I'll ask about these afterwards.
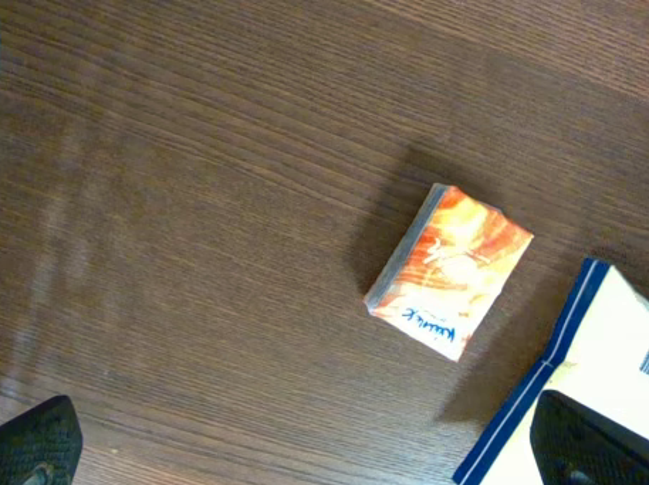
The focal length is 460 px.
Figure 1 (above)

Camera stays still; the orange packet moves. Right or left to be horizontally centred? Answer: Left
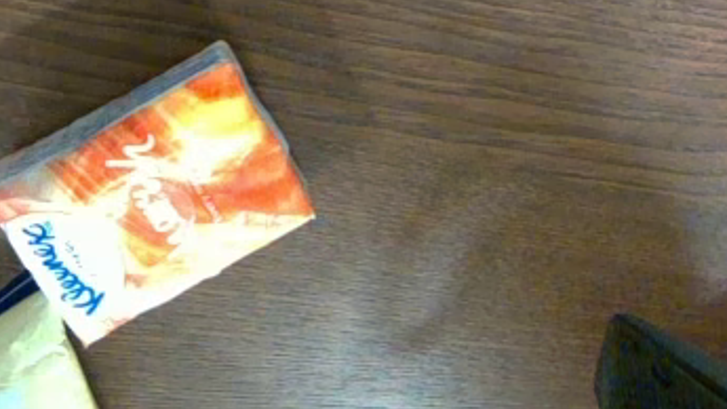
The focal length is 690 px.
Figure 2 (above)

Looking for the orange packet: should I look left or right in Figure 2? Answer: Left
